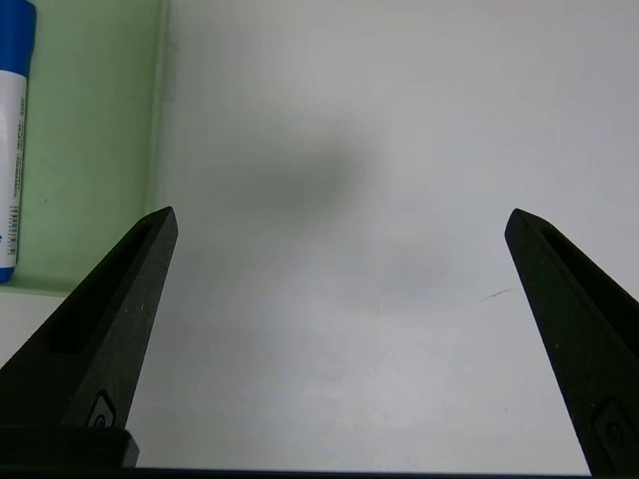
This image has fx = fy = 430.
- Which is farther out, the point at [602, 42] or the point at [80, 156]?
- In this photo, of the point at [602, 42] and the point at [80, 156], the more distant one is the point at [602, 42].
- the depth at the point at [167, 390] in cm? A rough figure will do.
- Relative to the camera, the point at [167, 390] sits at a depth of 24cm.
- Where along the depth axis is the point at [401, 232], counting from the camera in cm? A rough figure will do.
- The distance between the lens and the point at [401, 232] is 25cm.
